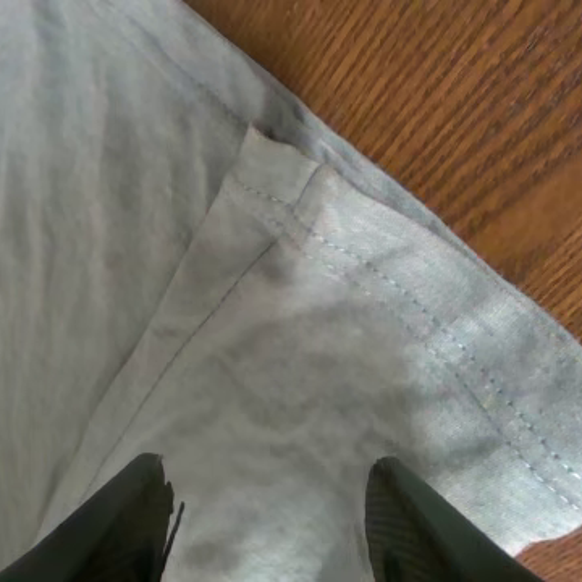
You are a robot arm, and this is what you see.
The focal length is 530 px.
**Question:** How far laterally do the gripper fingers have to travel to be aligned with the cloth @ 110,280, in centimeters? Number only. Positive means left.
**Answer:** 5.6

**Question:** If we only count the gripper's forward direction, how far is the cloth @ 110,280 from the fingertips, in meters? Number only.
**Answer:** 0.099

